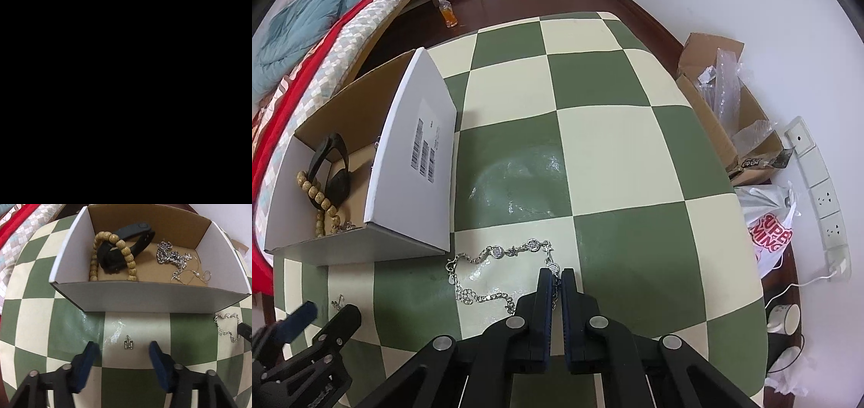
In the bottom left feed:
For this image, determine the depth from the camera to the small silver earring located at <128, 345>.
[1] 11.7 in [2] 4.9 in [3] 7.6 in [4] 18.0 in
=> [2]
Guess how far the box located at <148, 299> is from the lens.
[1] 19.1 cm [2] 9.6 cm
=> [2]
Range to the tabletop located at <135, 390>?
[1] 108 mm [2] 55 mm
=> [1]
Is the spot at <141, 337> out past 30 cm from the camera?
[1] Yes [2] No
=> [2]
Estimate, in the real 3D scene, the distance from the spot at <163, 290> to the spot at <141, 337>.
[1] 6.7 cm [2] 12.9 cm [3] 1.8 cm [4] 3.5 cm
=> [1]
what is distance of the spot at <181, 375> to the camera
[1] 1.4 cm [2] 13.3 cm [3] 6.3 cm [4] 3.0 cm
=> [3]
